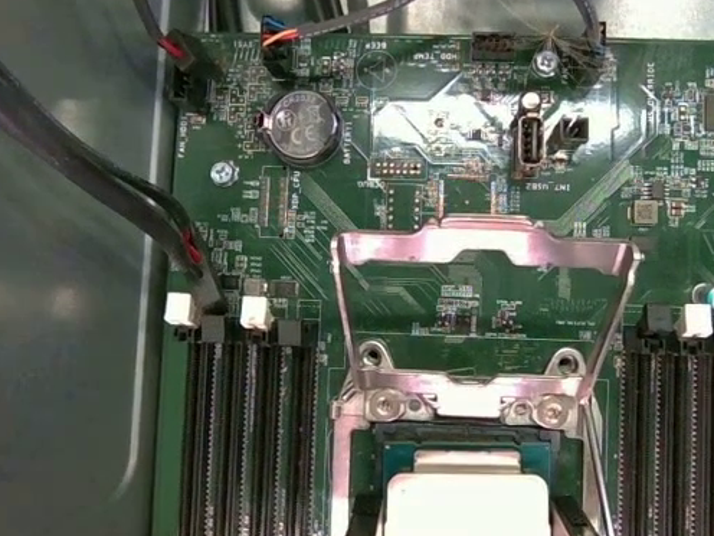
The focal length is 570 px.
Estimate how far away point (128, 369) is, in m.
0.156
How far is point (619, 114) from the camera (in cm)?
16.7
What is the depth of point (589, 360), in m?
0.158
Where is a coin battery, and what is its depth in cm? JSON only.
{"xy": [298, 126], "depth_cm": 16.4}
